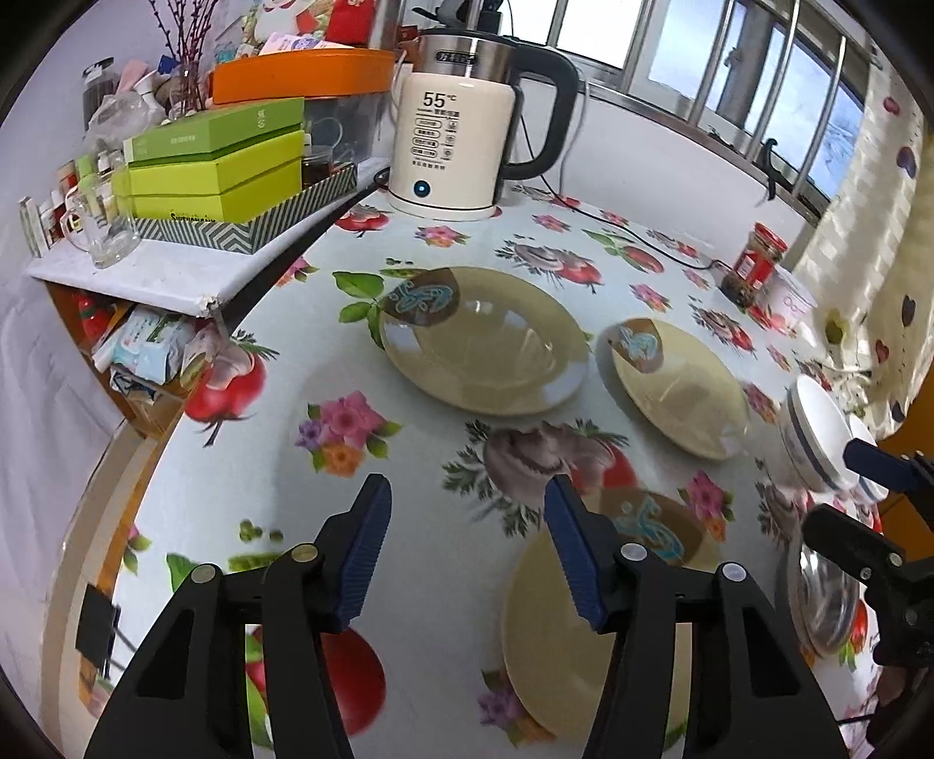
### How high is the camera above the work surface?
17.7 centimetres

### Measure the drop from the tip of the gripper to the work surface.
5.5 centimetres

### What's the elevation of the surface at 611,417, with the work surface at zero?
0.0 centimetres

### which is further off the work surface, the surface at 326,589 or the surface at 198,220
the surface at 326,589

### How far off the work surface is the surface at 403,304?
1.7 centimetres

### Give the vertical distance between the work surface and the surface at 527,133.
9.1 centimetres

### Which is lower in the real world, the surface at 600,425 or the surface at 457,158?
the surface at 600,425

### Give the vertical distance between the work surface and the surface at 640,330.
1.7 centimetres

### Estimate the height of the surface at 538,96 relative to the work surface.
16.6 centimetres

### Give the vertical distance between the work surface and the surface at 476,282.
1.6 centimetres

